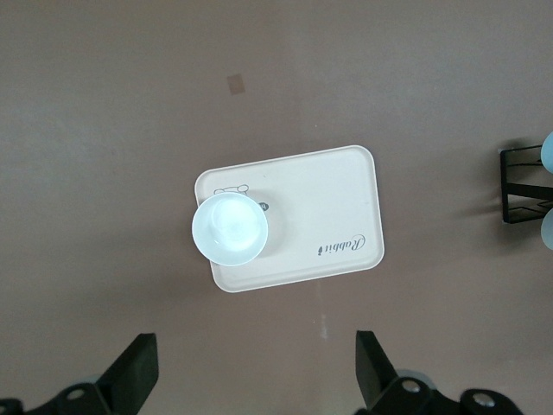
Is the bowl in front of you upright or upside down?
It looks upright
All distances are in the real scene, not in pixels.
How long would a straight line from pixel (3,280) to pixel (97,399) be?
My estimate is 65.4 centimetres.
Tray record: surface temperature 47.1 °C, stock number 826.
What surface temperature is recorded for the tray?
47.1 °C
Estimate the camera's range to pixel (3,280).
I'd estimate 58.7 centimetres.
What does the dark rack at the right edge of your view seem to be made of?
Black metal or wire
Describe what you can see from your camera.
A pale tray with rounded corners and some printed lettering lies on a plain brownish-grey surface, with a round, whitish bowl over its left end. A black rack with pale blue rounded items beside it is partly in view on the right. Two black gripper fingers reach in from the bottom of the view.
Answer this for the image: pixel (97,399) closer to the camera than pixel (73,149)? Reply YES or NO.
YES
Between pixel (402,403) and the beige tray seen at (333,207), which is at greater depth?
The beige tray seen at (333,207).
